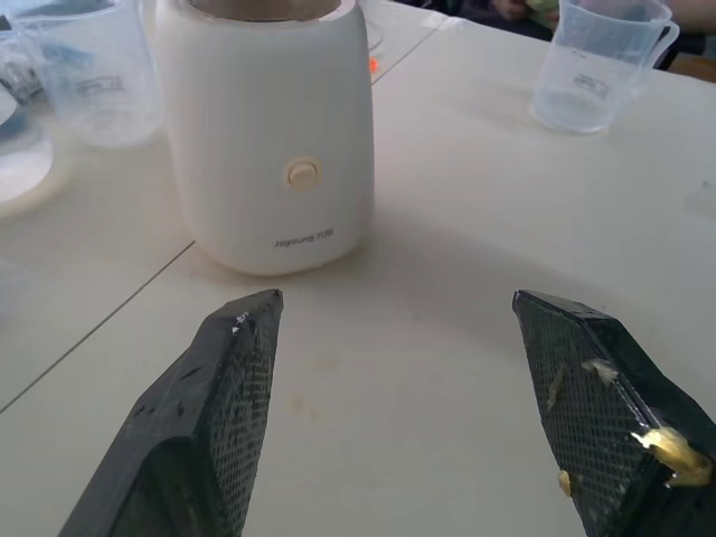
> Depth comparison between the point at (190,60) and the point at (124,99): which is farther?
The point at (124,99)
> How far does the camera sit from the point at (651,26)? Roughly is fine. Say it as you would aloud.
Thirty-seven centimetres
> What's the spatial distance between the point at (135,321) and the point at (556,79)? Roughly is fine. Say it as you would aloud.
Forty-four centimetres
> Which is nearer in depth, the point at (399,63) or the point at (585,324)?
The point at (585,324)
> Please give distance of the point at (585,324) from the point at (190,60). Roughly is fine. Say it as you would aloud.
Twenty-one centimetres
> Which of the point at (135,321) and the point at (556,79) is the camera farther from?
The point at (556,79)
